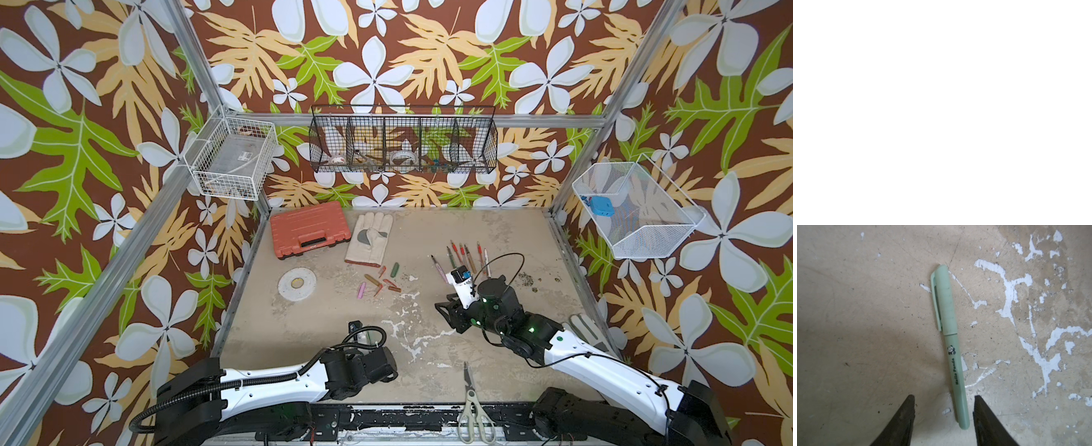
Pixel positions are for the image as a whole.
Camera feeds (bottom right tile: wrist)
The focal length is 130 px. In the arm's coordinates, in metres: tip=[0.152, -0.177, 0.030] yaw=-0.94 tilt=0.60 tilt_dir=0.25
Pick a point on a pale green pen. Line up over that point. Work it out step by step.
Pale green pen: pixel (951, 345)
Going straight down, the gripper lands at: (938, 392)
Gap right in the picture ≈ 0.009 m
Gap up in the picture ≈ 0.040 m
Picture right, in the arm's axes = (cos(yaw), sin(yaw)) = (cos(-0.94), sin(-0.94)) = (0.590, -0.808)
Picture up, in the arm's axes = (-sin(yaw), cos(yaw)) = (0.808, 0.590)
Move = gap right × picture right + gap up × picture up = 0.009 × (0.590, -0.808) + 0.040 × (0.808, 0.590) = (0.038, 0.016) m
Target = tip + move = (0.152, -0.177) + (0.038, 0.016) = (0.190, -0.161) m
Length of the move = √(0.038² + 0.016²) = 0.041 m
Lined up before the move (within 0.02 m)? 0.041 ≥ 0.02, so no
